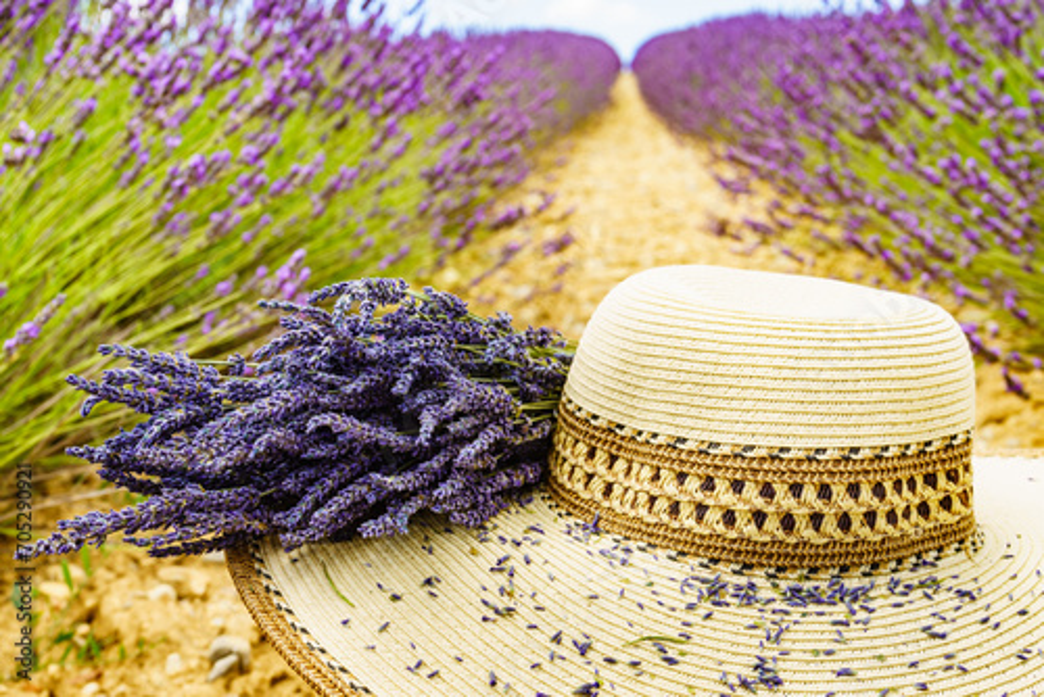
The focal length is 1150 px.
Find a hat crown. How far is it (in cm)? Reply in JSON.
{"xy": [769, 420], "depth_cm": 48.3}
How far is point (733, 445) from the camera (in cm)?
48.6
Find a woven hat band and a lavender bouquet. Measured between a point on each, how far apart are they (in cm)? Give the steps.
Woven hat band: at (763, 495), depth ≈ 48.6 cm
Lavender bouquet: at (326, 424), depth ≈ 47.6 cm
Gap in the image plane ≈ 18.6 cm
Depth gap = 48.6 - 47.6 = 1.0 cm
Distance = sqrt(gap in the image plane^2 + depth gap^2) = sqrt(18.6^2 + 1.0^2) = 18.6 cm
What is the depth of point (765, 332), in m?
0.49
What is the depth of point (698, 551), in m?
0.50
